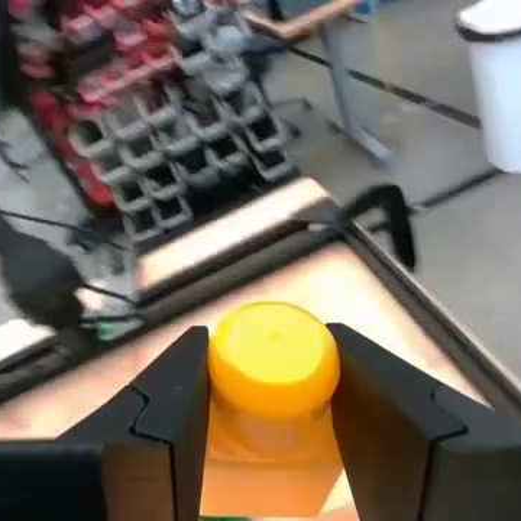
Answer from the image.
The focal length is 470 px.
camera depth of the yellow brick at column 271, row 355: 9 centimeters
